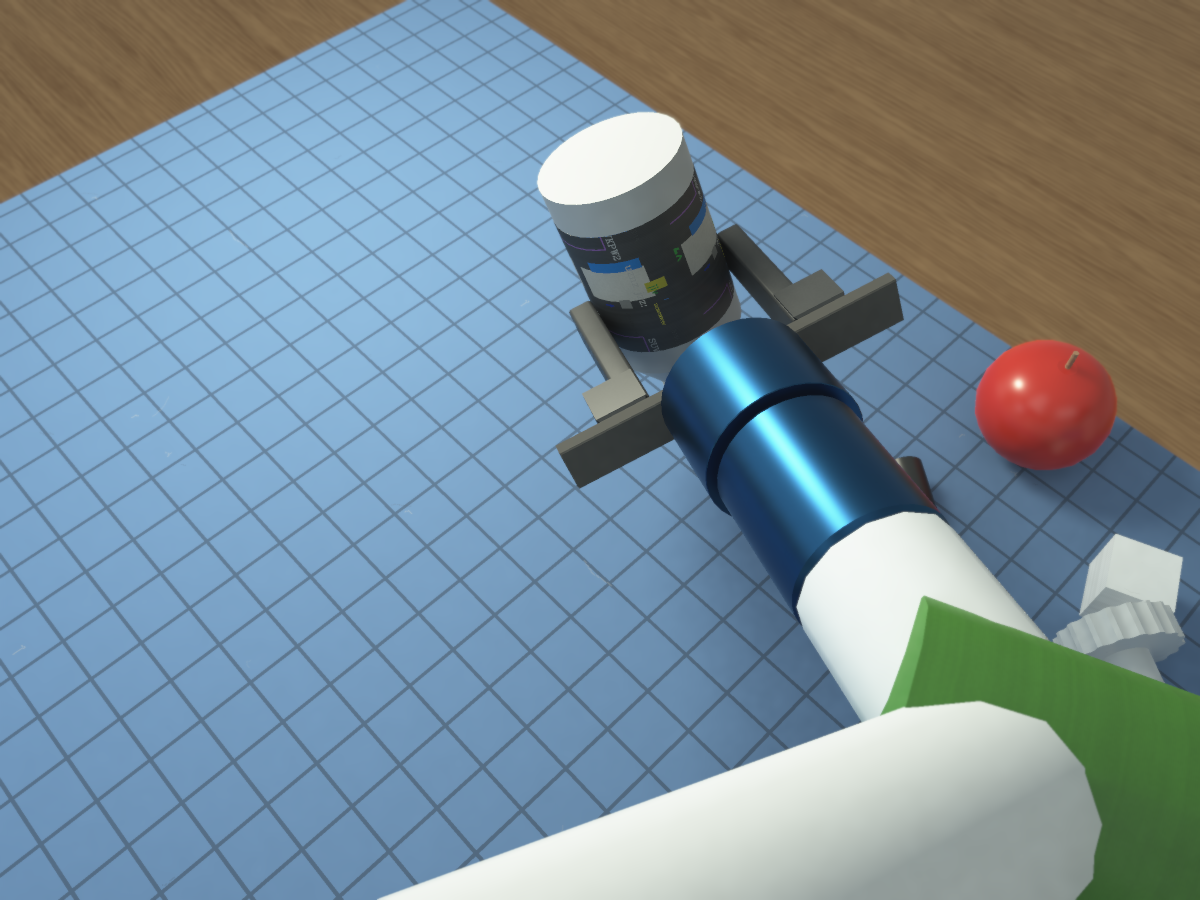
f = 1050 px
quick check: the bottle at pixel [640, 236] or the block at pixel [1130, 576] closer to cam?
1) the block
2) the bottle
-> 2
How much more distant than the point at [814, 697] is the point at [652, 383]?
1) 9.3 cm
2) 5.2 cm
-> 1
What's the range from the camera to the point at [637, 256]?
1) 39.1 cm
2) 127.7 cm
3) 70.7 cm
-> 1
